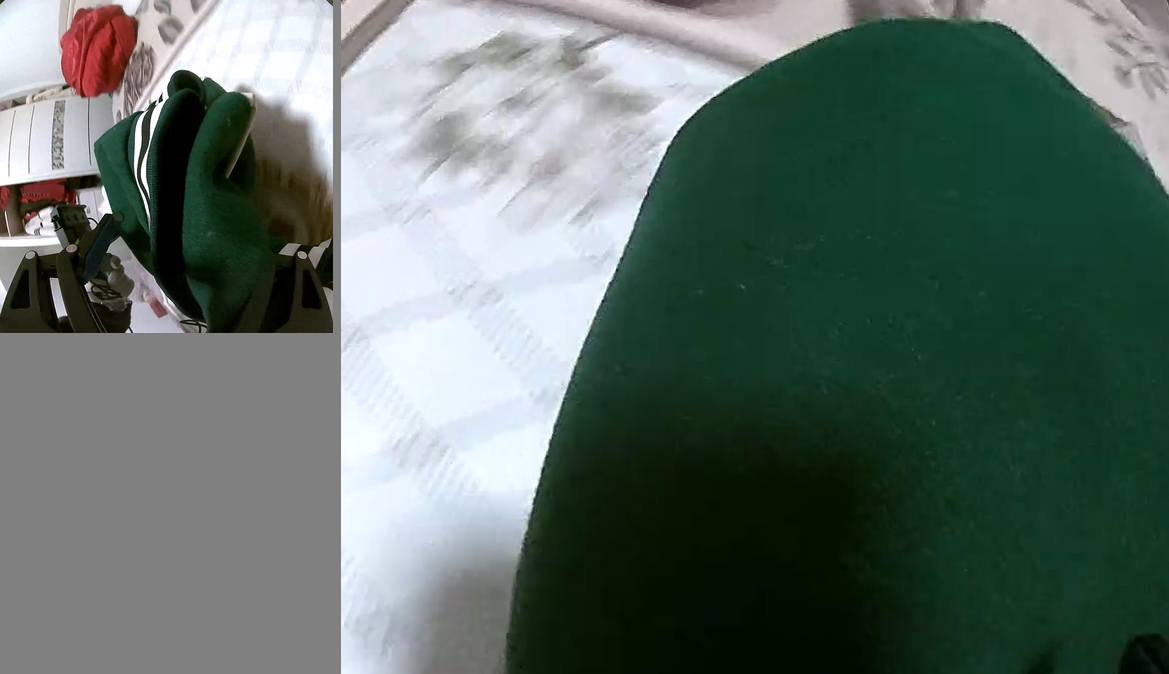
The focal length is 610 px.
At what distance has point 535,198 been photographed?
0.816 feet

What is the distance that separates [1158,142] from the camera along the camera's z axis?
0.508 meters

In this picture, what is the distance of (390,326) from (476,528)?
0.083 metres

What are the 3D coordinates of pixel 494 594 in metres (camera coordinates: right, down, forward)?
(-0.092, 0.080, 0.180)

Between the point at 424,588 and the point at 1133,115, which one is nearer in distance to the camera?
the point at 424,588

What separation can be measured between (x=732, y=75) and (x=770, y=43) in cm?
4.6

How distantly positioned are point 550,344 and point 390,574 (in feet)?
0.334

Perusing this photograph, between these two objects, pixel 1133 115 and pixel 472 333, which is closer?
pixel 472 333

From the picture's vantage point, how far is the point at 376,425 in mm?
188

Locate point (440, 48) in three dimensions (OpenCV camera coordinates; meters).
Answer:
(-0.172, -0.159, 0.269)

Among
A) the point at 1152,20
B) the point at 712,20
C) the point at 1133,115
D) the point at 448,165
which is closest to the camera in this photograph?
the point at 448,165

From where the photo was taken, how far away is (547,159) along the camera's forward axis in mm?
259

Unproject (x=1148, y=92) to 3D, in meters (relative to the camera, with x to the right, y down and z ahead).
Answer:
(0.426, -0.310, 0.563)

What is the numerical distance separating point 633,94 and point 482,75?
0.265 ft

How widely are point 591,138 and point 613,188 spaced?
0.104 ft

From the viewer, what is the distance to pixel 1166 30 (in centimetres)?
73.6

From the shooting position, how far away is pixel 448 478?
0.191m

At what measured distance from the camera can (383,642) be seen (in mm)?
155

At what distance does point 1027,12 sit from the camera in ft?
1.730

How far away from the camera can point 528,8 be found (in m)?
0.304

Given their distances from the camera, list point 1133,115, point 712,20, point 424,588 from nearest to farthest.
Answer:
point 424,588, point 712,20, point 1133,115

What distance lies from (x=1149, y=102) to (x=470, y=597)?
28.95 inches
